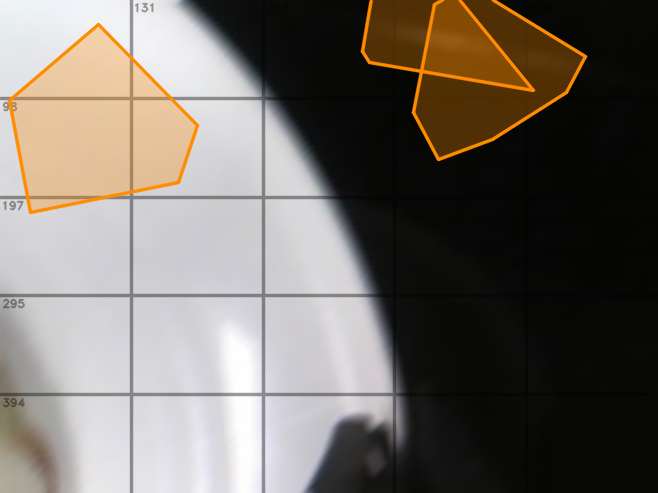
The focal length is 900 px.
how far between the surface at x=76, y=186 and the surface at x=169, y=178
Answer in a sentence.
I get 17 millimeters.

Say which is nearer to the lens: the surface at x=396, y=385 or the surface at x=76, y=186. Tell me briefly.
Closer: the surface at x=396, y=385

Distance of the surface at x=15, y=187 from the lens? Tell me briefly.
Roughly 148 millimeters.

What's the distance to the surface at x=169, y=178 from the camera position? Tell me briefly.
Around 137 millimeters.

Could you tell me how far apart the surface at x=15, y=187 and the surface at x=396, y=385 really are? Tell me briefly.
approx 71 millimeters

